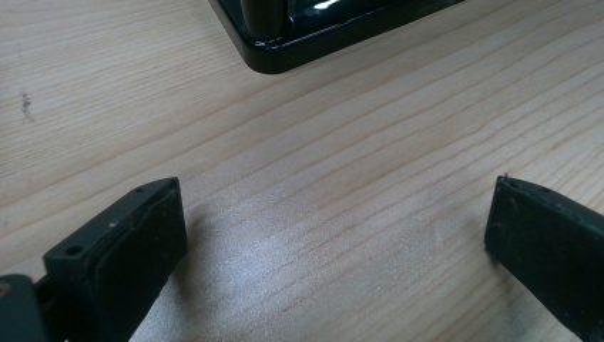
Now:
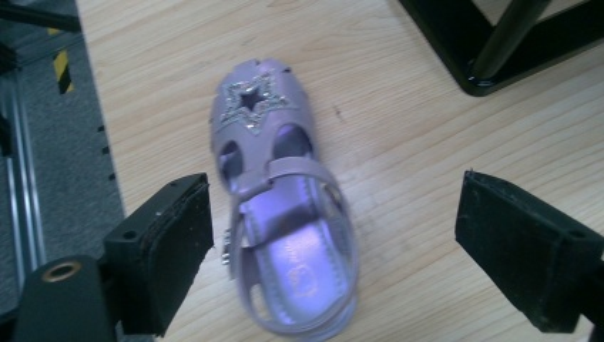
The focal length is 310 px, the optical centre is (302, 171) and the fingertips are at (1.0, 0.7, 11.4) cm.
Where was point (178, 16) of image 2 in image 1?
out of view
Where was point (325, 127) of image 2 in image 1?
out of view
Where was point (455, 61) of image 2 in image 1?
[228, 17]
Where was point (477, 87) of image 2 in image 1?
[263, 55]
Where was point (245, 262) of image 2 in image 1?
out of view
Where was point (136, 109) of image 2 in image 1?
out of view
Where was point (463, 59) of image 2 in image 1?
[238, 13]
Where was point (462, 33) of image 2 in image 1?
out of view
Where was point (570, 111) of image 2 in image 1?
[413, 93]
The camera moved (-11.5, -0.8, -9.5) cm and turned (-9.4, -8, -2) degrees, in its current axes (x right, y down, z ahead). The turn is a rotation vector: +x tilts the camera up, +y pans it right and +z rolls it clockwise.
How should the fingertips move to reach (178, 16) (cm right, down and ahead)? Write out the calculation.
In image 1: out of view, so can't triangulate
Depth by eye: about 27.0 cm
Right of the camera = (x - centre x) * depth / focal length = (178 - 302) * 27.0 / 310 = -10.8 cm
Down from the camera = (y - centre y) * depth / focal length = (16 - 171) * 27.0 / 310 = -13.5 cm
Offset = (right, down, depth) - fingertips = (-10.8, -13.5, 27.0) - (1.0, 0.7, 11.4) = (-11.8, -14.2, 15.6) cm
Between the fingers? no
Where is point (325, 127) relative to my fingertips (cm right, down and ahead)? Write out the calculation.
In image 1: out of view, so can't triangulate
Depth by eye: about 22.1 cm
Right of the camera = (x - centre x) * depth / focal length = (325 - 302) * 22.1 / 310 = 1.6 cm
Down from the camera = (y - centre y) * depth / focal length = (127 - 171) * 22.1 / 310 = -3.1 cm
Offset = (right, down, depth) - fingertips = (1.6, -3.1, 22.1) - (1.0, 0.7, 11.4) = (0.6, -3.8, 10.7) cm
Between the fingers? no
